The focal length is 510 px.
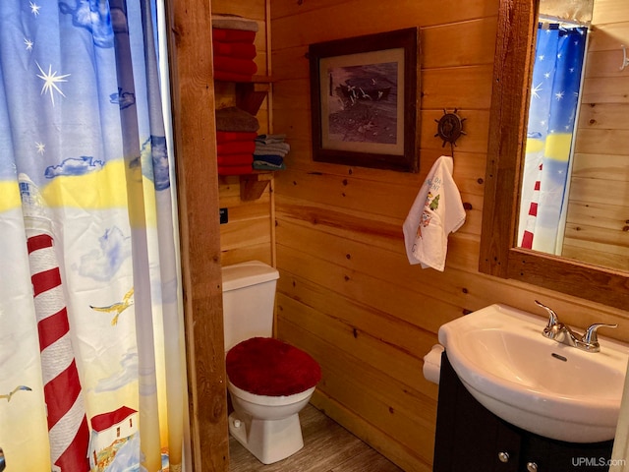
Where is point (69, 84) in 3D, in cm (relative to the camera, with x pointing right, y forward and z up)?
(-63, 130, 39)

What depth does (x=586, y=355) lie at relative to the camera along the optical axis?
4.63 ft

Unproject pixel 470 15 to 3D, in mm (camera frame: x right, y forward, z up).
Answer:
(527, 1709, 746)

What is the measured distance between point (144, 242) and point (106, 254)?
0.37 ft

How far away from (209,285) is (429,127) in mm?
996

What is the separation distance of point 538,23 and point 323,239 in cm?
133

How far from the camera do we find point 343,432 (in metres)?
2.54

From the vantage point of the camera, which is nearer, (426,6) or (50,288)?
(50,288)

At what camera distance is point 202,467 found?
1.72 metres

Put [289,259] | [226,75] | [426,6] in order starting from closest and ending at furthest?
[426,6] < [226,75] < [289,259]

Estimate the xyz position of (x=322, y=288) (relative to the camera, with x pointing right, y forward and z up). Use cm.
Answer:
(4, 257, -27)

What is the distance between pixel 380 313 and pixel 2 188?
154 centimetres

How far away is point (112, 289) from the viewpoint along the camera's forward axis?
1465 millimetres

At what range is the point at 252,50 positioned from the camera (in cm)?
232

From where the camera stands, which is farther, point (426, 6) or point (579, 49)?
point (426, 6)

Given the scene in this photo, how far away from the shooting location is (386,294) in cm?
221

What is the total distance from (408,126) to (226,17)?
957mm

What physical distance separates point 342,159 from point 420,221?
0.58 metres

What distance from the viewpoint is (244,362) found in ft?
7.46

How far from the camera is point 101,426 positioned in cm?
152

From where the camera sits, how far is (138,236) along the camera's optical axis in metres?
1.48

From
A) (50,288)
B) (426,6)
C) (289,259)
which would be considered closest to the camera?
(50,288)

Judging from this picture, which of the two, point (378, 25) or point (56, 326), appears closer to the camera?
point (56, 326)
